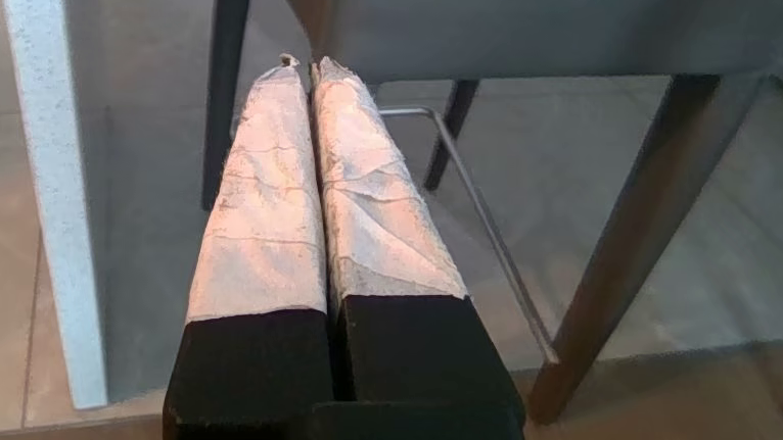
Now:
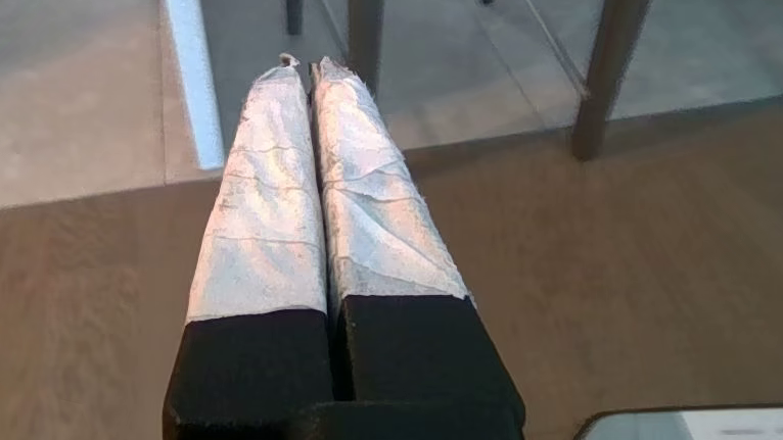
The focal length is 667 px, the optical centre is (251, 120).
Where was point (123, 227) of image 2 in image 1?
out of view
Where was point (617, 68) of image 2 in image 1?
[597, 341]
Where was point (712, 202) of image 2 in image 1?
out of view
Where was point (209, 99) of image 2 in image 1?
[92, 341]
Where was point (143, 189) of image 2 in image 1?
out of view
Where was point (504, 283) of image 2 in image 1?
out of view
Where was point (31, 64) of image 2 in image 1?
out of view
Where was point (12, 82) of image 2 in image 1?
out of view
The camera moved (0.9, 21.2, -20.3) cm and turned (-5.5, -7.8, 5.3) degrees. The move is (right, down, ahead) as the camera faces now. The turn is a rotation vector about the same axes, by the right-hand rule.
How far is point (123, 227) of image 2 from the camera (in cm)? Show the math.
Match in image 1: out of view, so can't triangulate
Depth ≈ 101.3 cm
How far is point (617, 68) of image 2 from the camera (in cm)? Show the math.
Match in image 1: (597, 341)
Lens distortion: small
Corrected for the turn = (597, 341) rotated by (5.5, 7.8, -5.3) degrees = (729, 249)
Parallax in y = 249 - 68 = 181 px
Pixels from centre = 249 - 120 = 129 px
Depth = (focal length * move down - pixels from centre * move ahead) / parallax = (667 * 21.2 - 129 * (-20.3)) / 181 = (14140.4 - (-2618.7)) / 181 = 16759.1 / 181 = 92.6 cm
